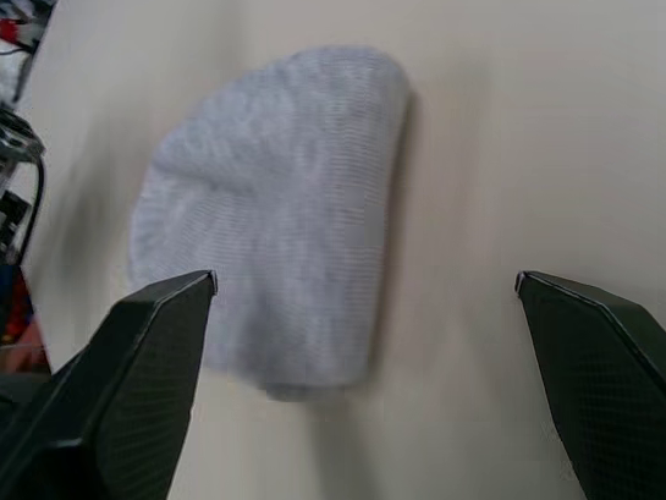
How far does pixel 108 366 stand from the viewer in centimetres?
6.3

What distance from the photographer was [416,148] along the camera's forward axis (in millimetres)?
128

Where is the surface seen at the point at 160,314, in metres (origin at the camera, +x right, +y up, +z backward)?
(-0.026, -0.010, -0.074)

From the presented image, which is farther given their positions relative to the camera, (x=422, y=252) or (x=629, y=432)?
(x=422, y=252)

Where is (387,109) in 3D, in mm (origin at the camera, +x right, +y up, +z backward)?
(14, 36, -121)

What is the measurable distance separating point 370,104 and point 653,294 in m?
0.07

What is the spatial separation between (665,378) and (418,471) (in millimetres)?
67

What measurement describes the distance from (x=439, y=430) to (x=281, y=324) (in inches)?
1.77

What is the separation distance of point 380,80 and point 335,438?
94 millimetres

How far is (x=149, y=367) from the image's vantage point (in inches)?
2.70

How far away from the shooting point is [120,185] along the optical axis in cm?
30.6

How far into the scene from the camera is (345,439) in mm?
128

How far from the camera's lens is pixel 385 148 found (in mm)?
122

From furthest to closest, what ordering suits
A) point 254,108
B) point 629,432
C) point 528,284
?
1. point 254,108
2. point 528,284
3. point 629,432

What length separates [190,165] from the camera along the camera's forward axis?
0.17m

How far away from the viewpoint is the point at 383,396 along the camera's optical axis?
0.399ft

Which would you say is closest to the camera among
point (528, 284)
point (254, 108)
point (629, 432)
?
point (629, 432)

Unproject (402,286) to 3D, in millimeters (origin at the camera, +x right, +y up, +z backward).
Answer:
(18, -9, -122)

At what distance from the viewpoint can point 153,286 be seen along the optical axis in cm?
8.7

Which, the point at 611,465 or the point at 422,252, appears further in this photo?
the point at 422,252

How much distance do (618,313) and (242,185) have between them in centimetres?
10.6

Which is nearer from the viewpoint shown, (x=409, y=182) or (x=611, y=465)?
(x=611, y=465)

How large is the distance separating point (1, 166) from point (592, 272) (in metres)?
0.24
